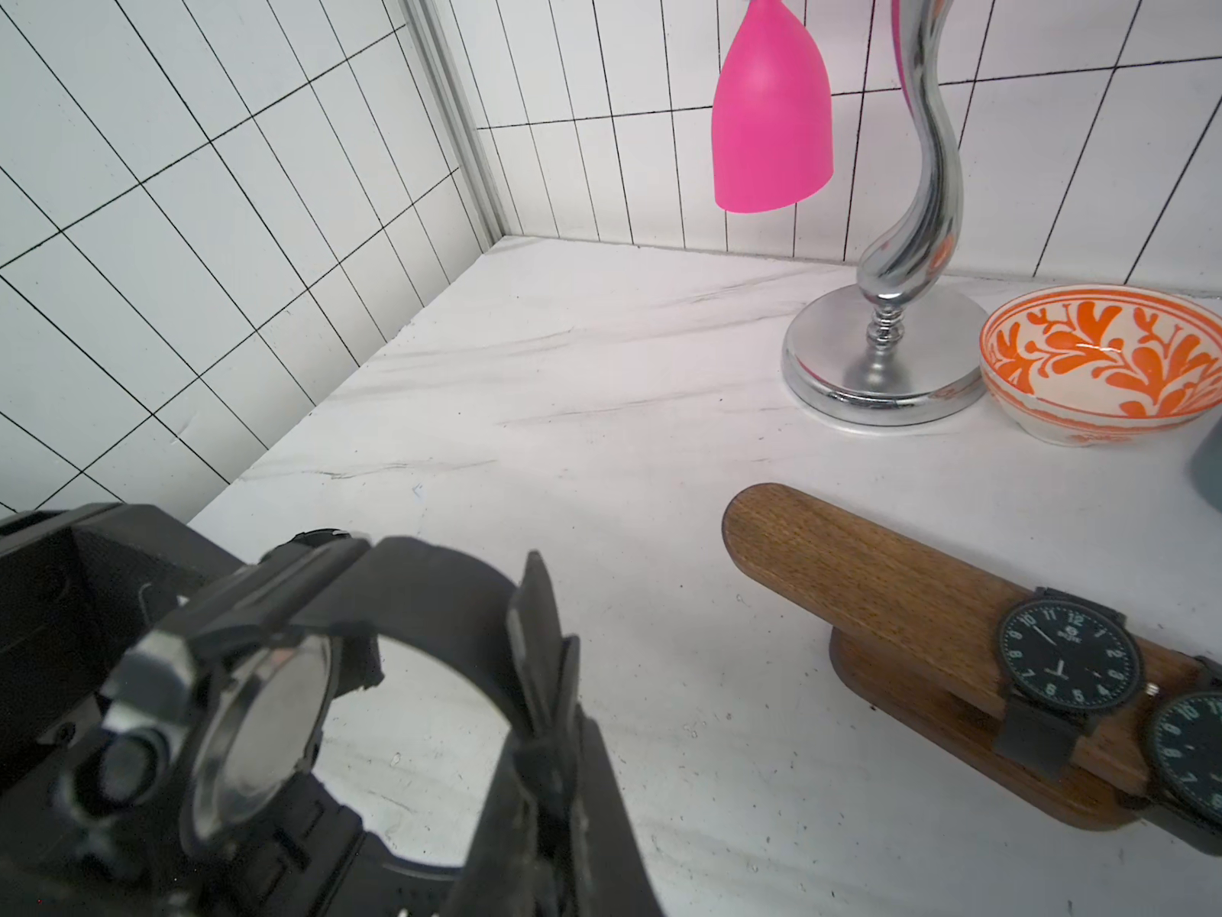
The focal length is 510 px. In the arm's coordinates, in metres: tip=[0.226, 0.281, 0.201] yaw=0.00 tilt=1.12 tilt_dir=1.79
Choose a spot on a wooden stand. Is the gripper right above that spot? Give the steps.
Wooden stand: pixel (912, 606)
Going straight down, the gripper lands at: (555, 751)
Gap right in the image: about 0.106 m
Gap up in the image: about 0.079 m
Image right, in the arm's axes = (cos(yaw), sin(yaw)) = (cos(0.00), sin(0.00)) = (1.000, 0.000)
Image up, in the arm's axes = (-sin(yaw), cos(yaw)) = (0.000, 1.000)
Move = gap right * image right + gap up * image up = 0.106 * (1.000, 0.000) + 0.079 * (0.000, 1.000) = (0.106, 0.079) m
New position = tip + move = (0.226, 0.281) + (0.106, 0.079) = (0.332, 0.360) m
Distance to move = sqrt(0.106^2 + 0.079^2) = 0.132 m
Lined up (within 0.02 m)? 0.132 >= 0.02, so no
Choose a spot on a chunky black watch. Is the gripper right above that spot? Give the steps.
Chunky black watch: pixel (1065, 644)
Going straight down, the gripper lands at: (555, 751)
Gap right in the image: about 0.153 m
Gap up in the image: about 0.054 m
Image right, in the arm's axes = (cos(yaw), sin(yaw)) = (cos(0.00), sin(0.00)) = (1.000, 0.000)
Image up, in the arm's axes = (-sin(yaw), cos(yaw)) = (0.000, 1.000)
Move = gap right * image right + gap up * image up = 0.153 * (1.000, 0.000) + 0.054 * (0.000, 1.000) = (0.153, 0.054) m
New position = tip + move = (0.226, 0.281) + (0.153, 0.054) = (0.379, 0.335) m
Distance to move = sqrt(0.153^2 + 0.054^2) = 0.162 m
Lined up (within 0.02 m)? 0.162 >= 0.02, so no
